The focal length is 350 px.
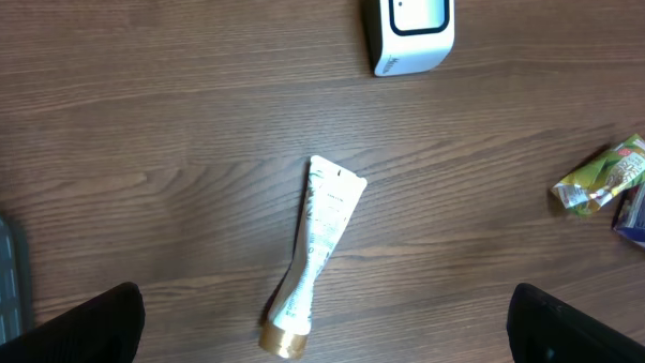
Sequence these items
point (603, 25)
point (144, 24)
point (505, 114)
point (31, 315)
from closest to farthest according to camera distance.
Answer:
point (31, 315)
point (144, 24)
point (505, 114)
point (603, 25)

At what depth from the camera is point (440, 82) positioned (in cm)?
45.7

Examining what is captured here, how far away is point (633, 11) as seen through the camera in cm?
51.9

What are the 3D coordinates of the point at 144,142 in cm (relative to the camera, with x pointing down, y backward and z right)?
(-4.4, -39.0, -20.2)

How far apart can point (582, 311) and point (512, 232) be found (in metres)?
0.143

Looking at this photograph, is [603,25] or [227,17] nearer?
[227,17]

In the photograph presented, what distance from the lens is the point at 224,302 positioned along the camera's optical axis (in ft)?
1.279

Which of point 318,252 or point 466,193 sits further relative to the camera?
point 466,193

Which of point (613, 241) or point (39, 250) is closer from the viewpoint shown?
point (39, 250)

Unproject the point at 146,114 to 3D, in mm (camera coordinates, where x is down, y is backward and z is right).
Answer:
(-77, -393, -201)

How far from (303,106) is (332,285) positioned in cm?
21.7

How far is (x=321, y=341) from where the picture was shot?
40.4 centimetres

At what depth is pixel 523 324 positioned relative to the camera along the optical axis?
80 millimetres

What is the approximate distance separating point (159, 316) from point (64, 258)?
4.62 inches

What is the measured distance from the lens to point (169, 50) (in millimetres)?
403

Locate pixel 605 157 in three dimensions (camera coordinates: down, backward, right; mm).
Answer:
(-31, -457, 374)

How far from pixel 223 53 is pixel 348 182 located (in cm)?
21.5

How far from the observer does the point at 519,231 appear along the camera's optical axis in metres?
0.457

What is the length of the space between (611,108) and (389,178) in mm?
354

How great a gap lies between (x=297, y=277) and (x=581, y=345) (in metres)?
0.320

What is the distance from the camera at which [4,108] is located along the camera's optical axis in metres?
0.370

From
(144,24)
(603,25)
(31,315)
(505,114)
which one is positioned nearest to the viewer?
(31,315)

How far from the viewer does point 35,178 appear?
369 millimetres
